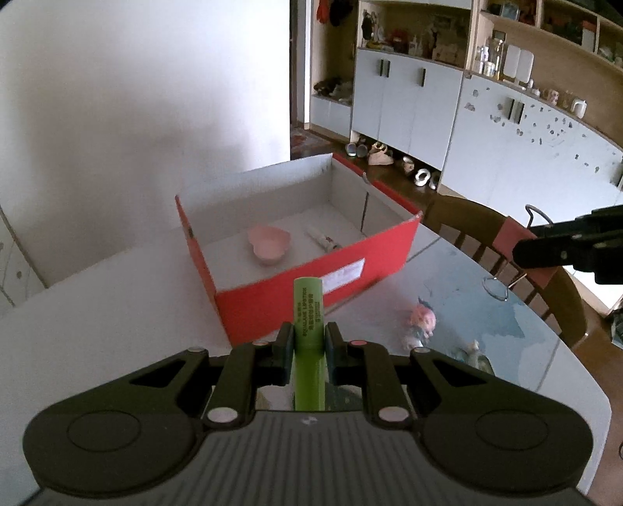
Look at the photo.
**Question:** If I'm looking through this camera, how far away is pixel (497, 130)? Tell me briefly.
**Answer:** It's 4.7 feet away.

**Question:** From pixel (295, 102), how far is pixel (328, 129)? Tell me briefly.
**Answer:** Just about 1.6 feet.

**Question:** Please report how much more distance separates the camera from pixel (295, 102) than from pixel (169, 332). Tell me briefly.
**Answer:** 8.0 feet, approximately.

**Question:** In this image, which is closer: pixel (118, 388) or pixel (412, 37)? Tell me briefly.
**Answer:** Going with pixel (118, 388).

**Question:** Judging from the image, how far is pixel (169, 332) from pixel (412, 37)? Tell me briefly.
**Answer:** roughly 8.6 feet

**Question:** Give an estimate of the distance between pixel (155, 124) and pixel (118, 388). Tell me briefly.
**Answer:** 3.6 feet

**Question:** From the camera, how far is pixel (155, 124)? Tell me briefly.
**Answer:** Somewhere near 2.9 feet.

